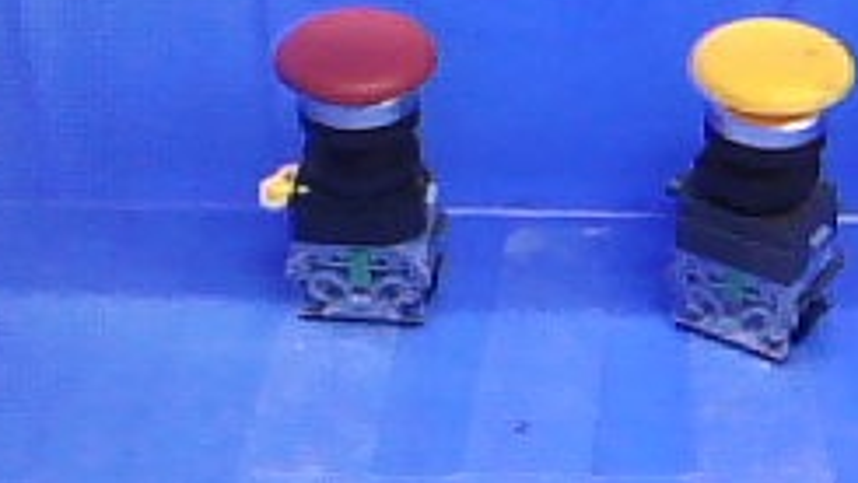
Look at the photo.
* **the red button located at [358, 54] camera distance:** 395 mm
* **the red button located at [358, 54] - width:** 37 mm
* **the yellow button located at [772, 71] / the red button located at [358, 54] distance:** 95 mm
